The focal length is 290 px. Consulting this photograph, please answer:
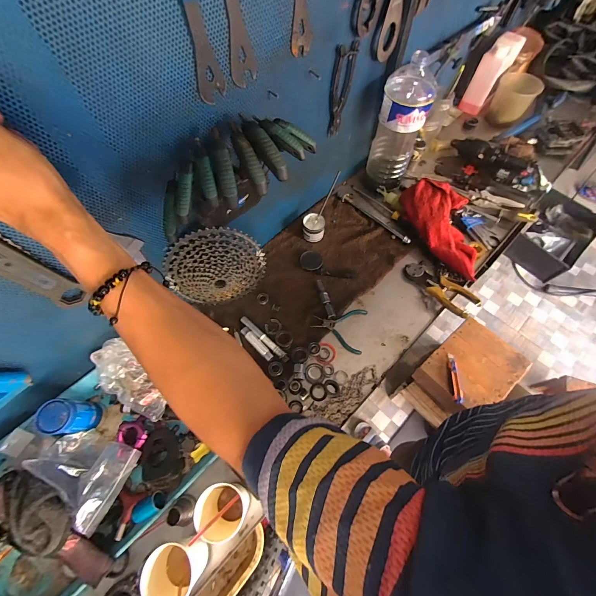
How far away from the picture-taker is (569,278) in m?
1.664

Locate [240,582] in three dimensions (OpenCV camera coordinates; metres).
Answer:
(-0.105, 0.521, 0.525)

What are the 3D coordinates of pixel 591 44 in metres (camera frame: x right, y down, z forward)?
(1.047, -0.902, 1.023)

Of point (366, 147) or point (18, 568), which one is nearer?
point (18, 568)

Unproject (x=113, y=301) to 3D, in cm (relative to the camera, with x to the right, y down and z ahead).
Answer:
(-15.3, 0.3, 23.8)

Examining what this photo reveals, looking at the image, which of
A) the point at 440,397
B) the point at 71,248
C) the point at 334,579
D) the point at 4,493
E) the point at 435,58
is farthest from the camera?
the point at 440,397

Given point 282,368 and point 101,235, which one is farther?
point 282,368

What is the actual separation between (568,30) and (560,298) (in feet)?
4.018

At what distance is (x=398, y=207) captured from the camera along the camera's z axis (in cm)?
74.5

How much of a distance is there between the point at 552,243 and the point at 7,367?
1607mm

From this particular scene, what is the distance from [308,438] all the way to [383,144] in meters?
0.778

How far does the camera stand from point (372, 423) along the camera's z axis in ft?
4.426

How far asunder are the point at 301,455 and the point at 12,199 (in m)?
0.289

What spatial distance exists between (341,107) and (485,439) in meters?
0.667

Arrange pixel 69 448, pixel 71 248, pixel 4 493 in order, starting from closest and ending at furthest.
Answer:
pixel 71 248, pixel 4 493, pixel 69 448

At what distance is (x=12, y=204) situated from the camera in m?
0.220

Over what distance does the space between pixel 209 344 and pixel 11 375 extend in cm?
40.0

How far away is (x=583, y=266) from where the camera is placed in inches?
66.42

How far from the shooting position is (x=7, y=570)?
0.466 metres

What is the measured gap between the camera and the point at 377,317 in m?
0.635

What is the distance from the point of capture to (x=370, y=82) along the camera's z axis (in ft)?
2.058

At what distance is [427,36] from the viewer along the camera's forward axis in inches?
25.92
